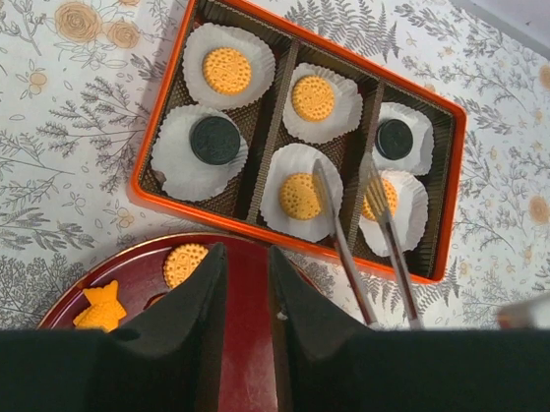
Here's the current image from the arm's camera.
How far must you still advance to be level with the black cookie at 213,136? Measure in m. 0.215 m.
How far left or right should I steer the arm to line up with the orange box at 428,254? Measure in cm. Right 18.5 cm.
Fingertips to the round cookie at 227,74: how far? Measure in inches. 11.7 in.
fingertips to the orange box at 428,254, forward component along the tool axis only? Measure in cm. 16.0 cm.
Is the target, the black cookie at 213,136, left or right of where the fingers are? Left.
